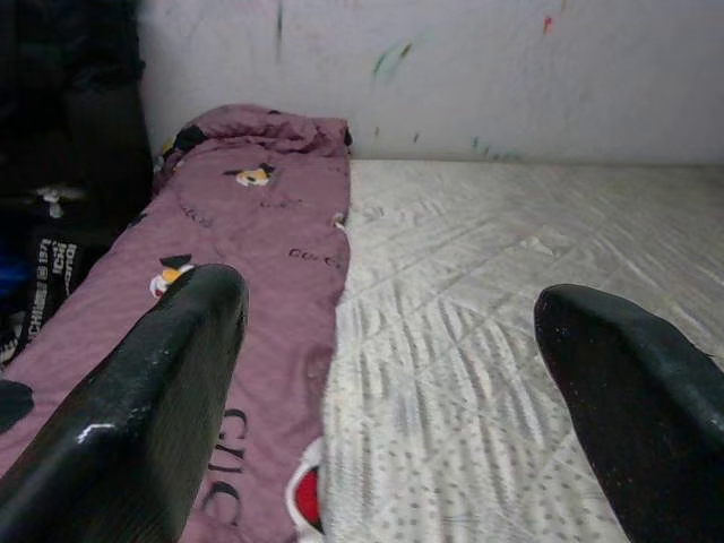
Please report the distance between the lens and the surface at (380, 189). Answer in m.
About 1.176 metres from the camera.
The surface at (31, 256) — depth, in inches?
I'd estimate 40.9 inches.
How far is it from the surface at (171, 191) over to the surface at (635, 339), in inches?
It's about 42.9 inches.
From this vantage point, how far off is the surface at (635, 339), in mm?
I'd say 71 millimetres.
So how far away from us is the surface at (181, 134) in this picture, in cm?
The depth is 126.9 centimetres.
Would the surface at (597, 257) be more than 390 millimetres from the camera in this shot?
yes
